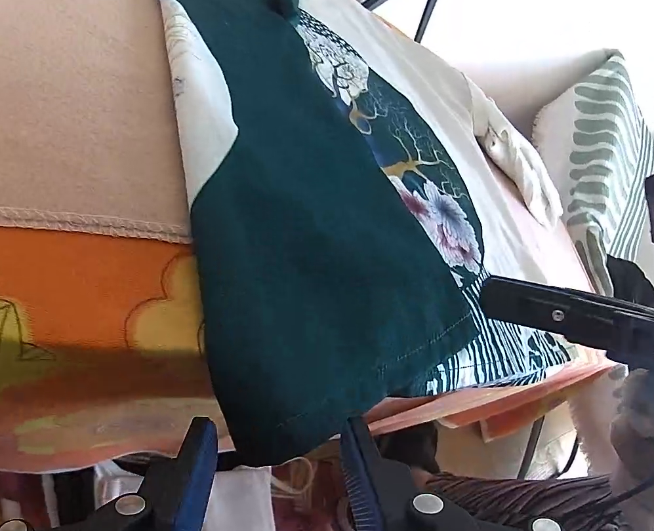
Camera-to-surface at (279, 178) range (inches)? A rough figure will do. 7 in
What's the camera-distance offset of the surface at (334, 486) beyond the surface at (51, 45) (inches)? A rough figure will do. 15 in
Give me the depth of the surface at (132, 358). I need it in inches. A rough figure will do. 4 in
